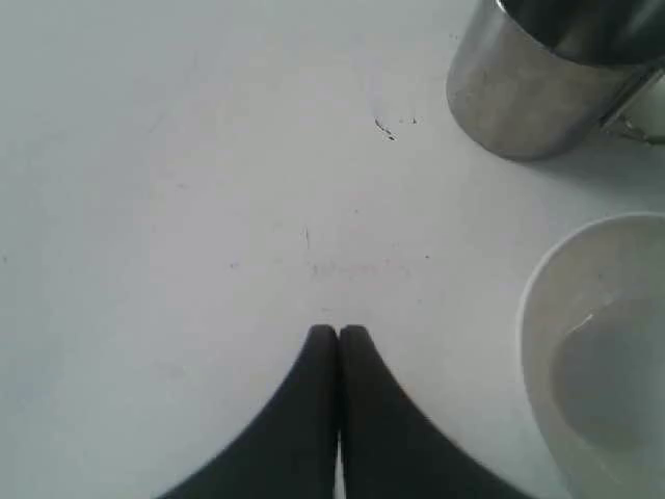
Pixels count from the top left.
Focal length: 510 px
**From the wrist camera's view, which side of the mug faces toward the gripper: right or left?**
Left

**On which side of the mug, left or right as the camera sees it, should a brace go so it doesn't tip when the gripper pushes it sideways?**
Right

**Scanning this image right to left, as in Arabic, would you reach the white bowl near (599,355) before or after the centre?**
Before

